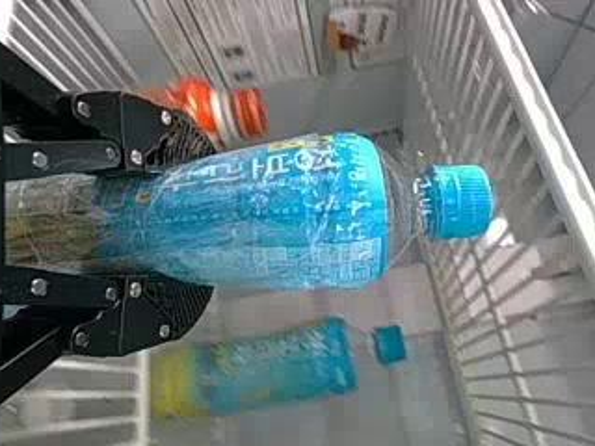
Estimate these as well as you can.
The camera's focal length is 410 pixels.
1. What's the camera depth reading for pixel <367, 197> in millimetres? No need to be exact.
112 millimetres
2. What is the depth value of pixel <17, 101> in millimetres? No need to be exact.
109 millimetres
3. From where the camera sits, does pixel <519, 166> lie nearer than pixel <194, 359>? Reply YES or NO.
YES
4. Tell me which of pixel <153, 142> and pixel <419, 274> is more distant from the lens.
pixel <419, 274>
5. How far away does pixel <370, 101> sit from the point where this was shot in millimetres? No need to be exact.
498 millimetres
